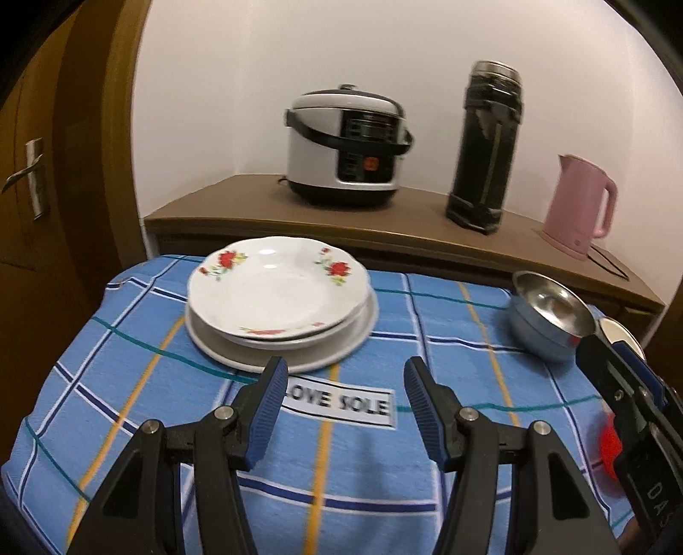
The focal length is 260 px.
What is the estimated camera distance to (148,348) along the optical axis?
0.631ft

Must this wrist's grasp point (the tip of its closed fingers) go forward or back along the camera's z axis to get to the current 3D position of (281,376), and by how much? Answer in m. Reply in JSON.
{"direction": "back", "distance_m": 0.020}

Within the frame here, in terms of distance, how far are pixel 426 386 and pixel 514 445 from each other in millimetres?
41

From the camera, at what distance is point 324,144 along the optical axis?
342mm

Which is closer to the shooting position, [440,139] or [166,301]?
[166,301]

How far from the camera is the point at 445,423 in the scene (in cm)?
7.0

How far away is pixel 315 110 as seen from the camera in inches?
12.77

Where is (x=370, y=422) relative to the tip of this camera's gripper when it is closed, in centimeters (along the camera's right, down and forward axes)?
(1.9, 5.6, 4.1)

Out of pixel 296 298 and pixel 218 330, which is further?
pixel 296 298

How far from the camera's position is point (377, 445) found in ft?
0.51

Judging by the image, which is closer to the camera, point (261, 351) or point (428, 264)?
point (261, 351)

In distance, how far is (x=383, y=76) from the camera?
1.669 feet

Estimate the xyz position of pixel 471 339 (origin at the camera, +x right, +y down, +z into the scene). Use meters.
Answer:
(0.133, 0.047, 0.250)

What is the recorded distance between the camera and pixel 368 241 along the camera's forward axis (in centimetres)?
35.5

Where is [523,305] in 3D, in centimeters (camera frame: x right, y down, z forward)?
(18.2, 1.2, 22.1)

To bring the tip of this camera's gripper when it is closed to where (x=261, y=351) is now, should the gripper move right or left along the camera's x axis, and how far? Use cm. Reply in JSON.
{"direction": "left", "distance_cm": 6.6}

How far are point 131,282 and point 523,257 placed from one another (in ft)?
1.90

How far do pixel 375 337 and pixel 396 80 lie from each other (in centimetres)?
67.0

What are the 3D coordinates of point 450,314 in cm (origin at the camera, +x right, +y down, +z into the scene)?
(12.1, 2.2, 28.2)

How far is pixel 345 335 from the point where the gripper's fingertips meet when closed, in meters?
0.10

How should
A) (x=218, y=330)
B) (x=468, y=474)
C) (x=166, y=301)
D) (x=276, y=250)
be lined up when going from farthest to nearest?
(x=276, y=250), (x=166, y=301), (x=218, y=330), (x=468, y=474)

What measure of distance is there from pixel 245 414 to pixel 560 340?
0.27 m

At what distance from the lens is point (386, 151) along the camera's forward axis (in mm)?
367

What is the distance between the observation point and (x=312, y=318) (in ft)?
0.83

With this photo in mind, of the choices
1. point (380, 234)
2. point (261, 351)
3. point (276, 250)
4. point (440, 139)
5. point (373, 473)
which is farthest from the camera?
point (440, 139)

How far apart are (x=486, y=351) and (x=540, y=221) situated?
0.73m

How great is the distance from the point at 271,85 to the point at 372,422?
789 millimetres
